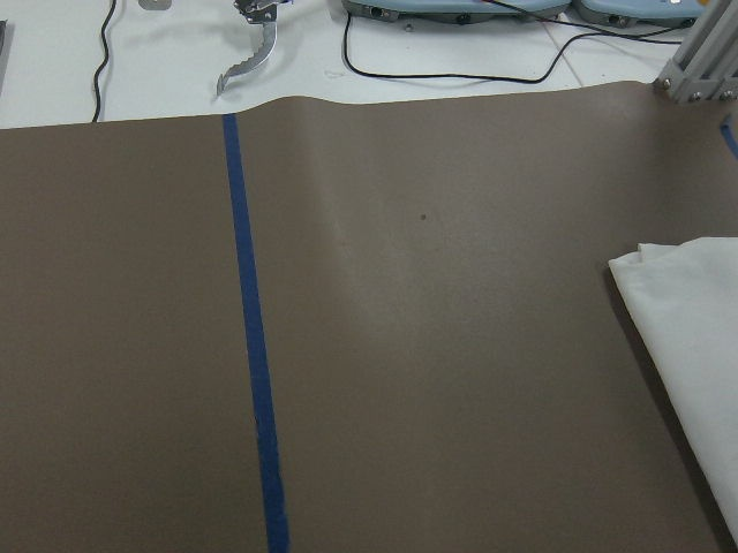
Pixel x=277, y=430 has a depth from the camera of 28.0cm.
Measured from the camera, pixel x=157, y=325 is 30.5cm away.
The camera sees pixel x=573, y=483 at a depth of 27.9cm.
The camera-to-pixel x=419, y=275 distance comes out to 34.0cm.
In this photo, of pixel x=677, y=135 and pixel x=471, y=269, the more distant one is pixel x=677, y=135.
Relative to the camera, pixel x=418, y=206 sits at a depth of 37.1cm.
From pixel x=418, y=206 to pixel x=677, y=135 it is 23.8cm.
